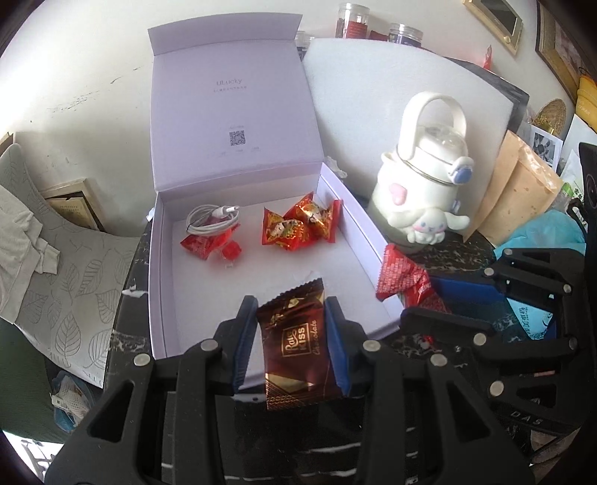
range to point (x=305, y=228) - 26 centimeters
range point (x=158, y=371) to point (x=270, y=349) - 6 centimeters
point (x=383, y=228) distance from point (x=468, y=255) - 18 centimeters
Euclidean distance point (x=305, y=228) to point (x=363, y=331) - 18 centimeters
